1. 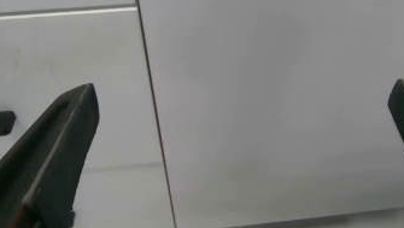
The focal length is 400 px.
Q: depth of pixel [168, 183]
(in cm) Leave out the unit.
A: 51.9
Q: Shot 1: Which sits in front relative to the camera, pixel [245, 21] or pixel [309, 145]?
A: pixel [245, 21]
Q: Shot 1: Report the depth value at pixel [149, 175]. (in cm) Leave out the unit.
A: 49.3
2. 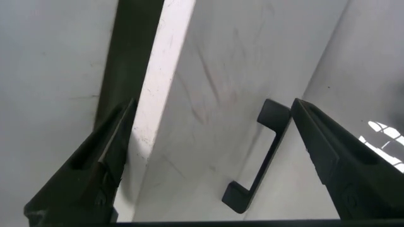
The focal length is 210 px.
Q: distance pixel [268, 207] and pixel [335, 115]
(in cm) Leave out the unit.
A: 32.3
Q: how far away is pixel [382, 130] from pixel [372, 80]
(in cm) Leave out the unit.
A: 11.7
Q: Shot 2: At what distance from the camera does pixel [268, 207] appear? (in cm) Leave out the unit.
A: 61.3
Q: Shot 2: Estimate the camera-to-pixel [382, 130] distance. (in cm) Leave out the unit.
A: 46.0
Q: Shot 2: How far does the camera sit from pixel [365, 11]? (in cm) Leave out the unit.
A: 48.3
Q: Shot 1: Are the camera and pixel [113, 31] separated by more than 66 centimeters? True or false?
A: false
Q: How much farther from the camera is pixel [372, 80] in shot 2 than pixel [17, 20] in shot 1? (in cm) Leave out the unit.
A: 17.0
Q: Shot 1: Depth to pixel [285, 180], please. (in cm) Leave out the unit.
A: 54.5
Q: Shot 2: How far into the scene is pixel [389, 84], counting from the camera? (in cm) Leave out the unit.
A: 45.3
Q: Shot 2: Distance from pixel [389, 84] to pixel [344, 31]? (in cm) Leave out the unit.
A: 16.4
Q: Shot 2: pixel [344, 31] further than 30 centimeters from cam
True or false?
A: true
